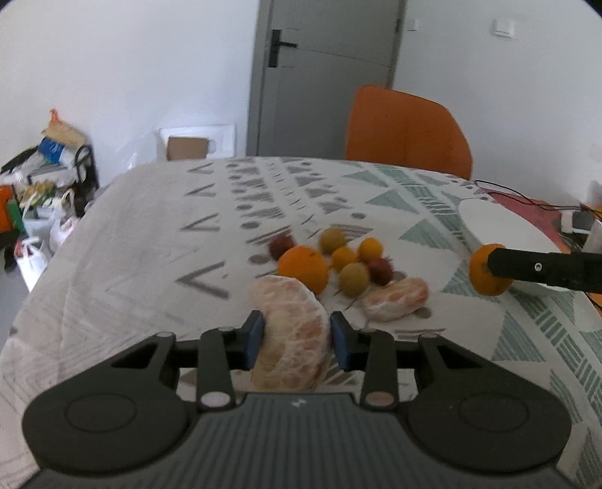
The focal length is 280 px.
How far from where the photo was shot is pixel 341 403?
5.8 centimetres

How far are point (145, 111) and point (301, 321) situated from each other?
1.689 m

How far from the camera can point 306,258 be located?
8.39 inches

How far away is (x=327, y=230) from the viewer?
27.1cm

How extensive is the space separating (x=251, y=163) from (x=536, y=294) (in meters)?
0.452

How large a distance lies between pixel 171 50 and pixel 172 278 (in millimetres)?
1566

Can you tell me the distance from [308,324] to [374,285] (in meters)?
0.130

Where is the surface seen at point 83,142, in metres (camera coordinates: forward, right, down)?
(1.185, -1.262, -0.635)

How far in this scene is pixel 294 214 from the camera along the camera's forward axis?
1.023 feet

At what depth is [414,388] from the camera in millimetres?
163

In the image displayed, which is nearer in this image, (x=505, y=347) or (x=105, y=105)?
(x=505, y=347)

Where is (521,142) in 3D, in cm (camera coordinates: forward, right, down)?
(74.4, 84.0, -41.0)

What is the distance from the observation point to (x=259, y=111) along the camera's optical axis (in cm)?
147.8

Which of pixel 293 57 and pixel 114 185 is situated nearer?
pixel 114 185

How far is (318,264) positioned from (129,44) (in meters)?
1.706

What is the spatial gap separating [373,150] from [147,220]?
614 mm

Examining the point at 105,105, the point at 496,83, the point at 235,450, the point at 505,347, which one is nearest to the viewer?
the point at 235,450

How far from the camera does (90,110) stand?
1.164 metres

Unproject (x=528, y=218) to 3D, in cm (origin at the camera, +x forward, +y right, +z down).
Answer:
(47.9, 52.8, -7.4)

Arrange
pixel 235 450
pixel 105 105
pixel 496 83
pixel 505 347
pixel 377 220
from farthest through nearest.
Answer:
pixel 105 105
pixel 496 83
pixel 377 220
pixel 505 347
pixel 235 450

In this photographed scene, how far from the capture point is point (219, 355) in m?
0.081

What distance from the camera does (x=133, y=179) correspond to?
0.370m

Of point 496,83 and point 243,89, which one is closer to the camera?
point 496,83
